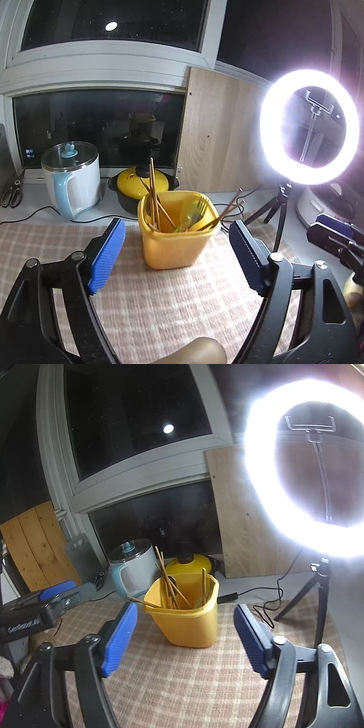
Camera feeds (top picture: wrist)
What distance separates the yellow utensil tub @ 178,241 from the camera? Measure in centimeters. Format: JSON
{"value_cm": 27.4}

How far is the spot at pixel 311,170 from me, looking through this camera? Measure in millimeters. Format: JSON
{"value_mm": 323}

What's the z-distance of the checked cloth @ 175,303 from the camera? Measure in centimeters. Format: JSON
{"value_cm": 28.1}

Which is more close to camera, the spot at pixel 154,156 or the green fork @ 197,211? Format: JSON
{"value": "green fork @ 197,211"}

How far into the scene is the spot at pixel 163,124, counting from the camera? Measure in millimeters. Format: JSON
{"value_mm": 572}

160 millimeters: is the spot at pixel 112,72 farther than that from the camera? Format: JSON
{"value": true}

